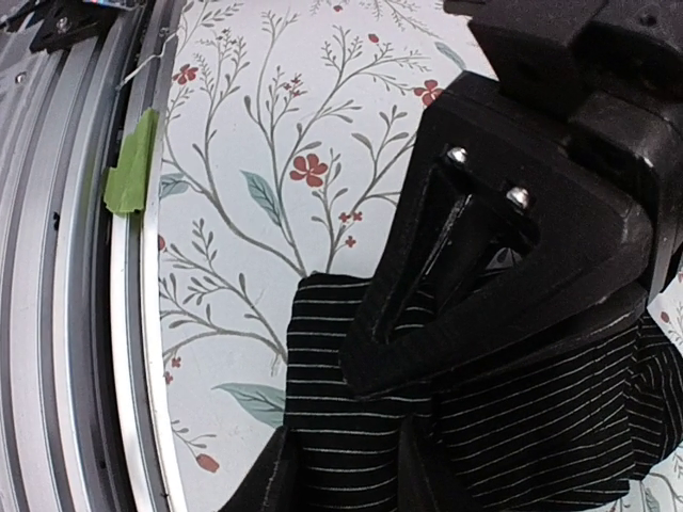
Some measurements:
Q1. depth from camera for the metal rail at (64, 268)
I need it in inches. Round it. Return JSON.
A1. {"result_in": 5}

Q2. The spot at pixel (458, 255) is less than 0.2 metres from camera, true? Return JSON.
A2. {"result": true}

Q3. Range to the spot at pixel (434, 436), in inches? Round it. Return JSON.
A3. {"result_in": 4}

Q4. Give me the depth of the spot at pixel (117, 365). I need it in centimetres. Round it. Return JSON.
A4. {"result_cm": 13}

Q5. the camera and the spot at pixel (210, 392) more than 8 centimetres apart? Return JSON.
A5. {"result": true}

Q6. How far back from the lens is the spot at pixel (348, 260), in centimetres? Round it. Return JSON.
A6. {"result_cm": 14}

